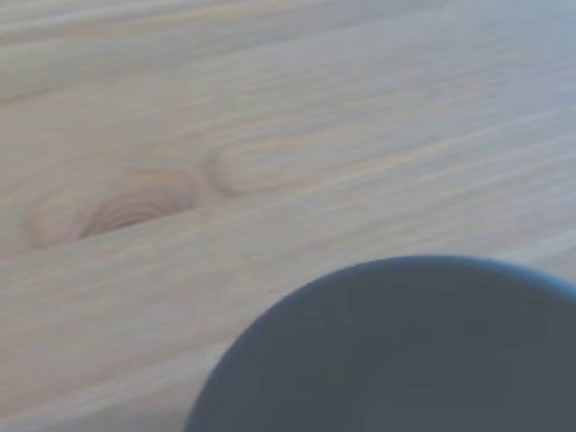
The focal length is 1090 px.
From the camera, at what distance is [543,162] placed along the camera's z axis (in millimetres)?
350

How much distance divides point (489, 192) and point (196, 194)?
9.3 centimetres

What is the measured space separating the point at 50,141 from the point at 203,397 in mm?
109

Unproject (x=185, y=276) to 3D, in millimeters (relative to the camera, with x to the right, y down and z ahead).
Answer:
(-28, 16, 296)

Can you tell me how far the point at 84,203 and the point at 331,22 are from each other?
0.105 meters

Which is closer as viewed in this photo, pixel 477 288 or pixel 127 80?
pixel 477 288

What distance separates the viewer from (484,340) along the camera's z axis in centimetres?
21.9

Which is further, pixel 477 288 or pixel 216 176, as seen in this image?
pixel 216 176

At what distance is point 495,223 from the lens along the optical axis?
0.334 m

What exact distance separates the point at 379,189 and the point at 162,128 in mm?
67

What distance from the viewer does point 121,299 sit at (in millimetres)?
288

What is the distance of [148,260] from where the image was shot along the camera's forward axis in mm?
295

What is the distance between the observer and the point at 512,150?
34.9 cm

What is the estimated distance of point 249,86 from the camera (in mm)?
332

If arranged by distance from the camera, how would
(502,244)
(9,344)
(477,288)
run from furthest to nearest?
(502,244) > (9,344) > (477,288)

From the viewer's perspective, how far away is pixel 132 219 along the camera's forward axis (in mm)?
300

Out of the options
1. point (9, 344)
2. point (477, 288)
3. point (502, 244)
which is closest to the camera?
point (477, 288)

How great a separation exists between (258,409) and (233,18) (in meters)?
0.150

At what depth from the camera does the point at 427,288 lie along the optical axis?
0.681ft

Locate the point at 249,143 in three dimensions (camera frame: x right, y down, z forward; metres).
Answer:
(-0.011, -0.021, 0.322)

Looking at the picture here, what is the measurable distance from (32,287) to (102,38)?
0.272 feet

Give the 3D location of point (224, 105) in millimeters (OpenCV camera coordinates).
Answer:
(-19, -33, 326)

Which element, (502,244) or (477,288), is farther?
(502,244)
